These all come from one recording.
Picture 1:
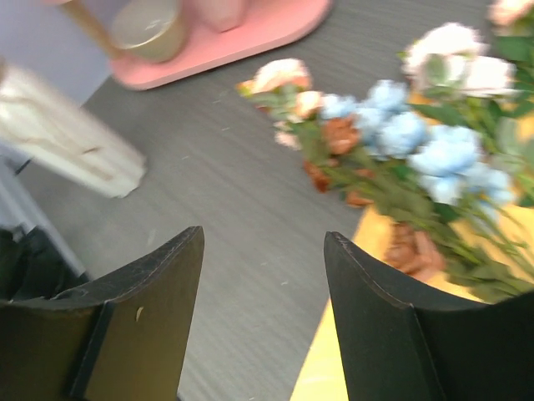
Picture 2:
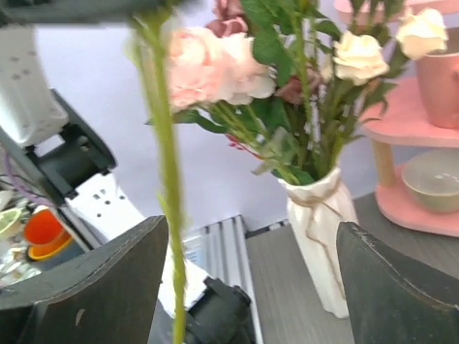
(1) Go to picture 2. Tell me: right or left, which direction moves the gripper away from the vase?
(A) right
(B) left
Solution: B
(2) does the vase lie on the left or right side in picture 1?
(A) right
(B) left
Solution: B
